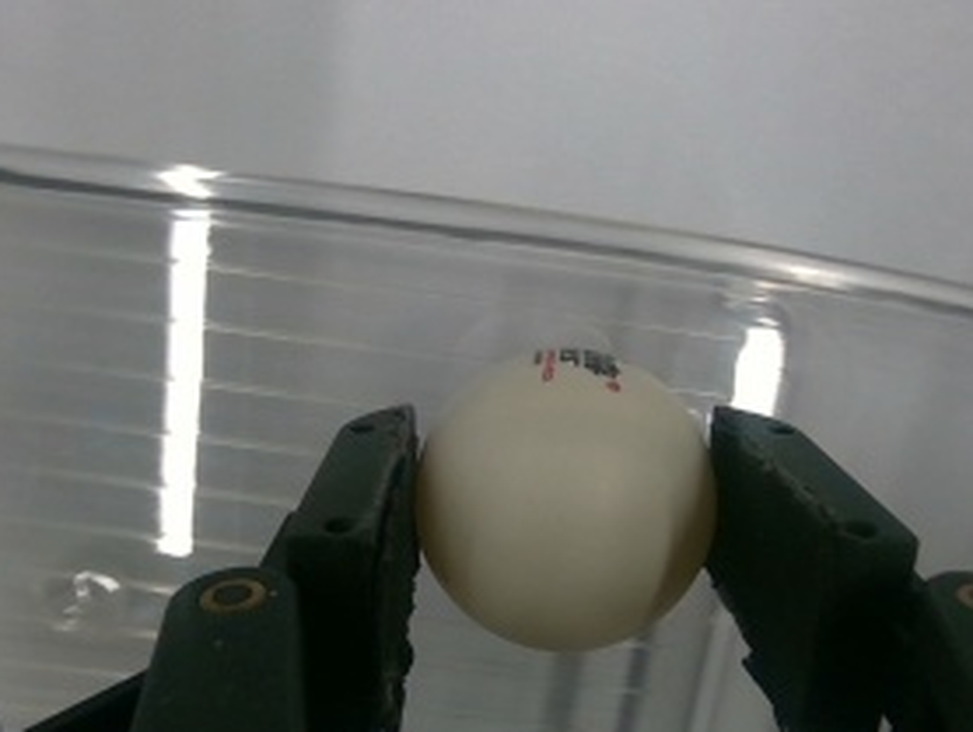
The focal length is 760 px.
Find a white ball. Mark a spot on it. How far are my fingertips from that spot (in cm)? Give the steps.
Where the fingertips would meet: at (561, 470), depth ≈ 11.4 cm
White ball: at (565, 506), depth ≈ 7.4 cm
Forward = object depth − fingertip depth = 7.4 − 11.4 = -4.0 cm
Right of the fingertips ≈ -0.3 cm
Down from the fingertips ≈ 0.1 cm
Total distance = √(forward² + right² + down²) = √((-4.0)² + (-0.3)² + 0.1²) = 4.0 cm
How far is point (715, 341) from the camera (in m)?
0.142
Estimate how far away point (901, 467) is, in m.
0.150
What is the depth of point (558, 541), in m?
0.075
